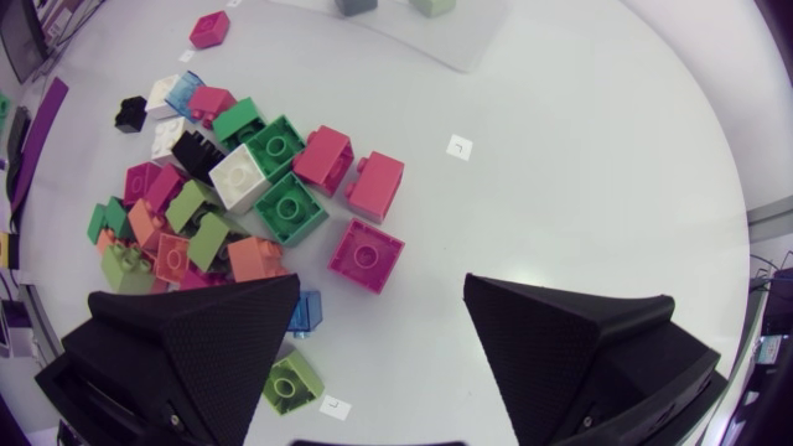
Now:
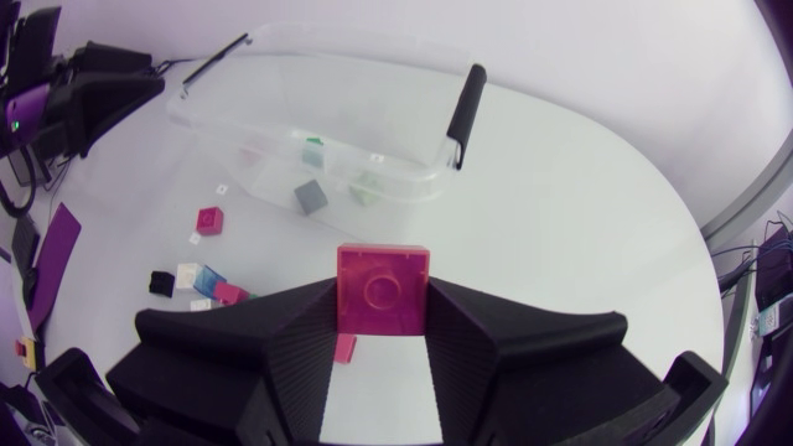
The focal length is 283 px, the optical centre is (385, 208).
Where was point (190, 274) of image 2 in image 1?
[165, 89]
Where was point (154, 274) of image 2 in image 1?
[124, 103]
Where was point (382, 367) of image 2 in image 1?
[431, 237]
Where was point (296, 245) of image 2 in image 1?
[323, 50]
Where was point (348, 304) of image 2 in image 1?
moved
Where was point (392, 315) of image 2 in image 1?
moved
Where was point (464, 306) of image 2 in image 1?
on the gripper
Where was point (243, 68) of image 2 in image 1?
out of view
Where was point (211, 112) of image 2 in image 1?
out of view
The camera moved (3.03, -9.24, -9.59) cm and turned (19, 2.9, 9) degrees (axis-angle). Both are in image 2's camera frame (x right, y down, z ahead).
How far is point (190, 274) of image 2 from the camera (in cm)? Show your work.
Match in image 1: (165, 89)
Lens distortion: too large to triangulate
Depth ≈ 27.7 cm
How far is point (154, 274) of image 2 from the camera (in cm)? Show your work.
Match in image 1: (124, 103)
Lens distortion: too large to triangulate
Depth ≈ 27.5 cm
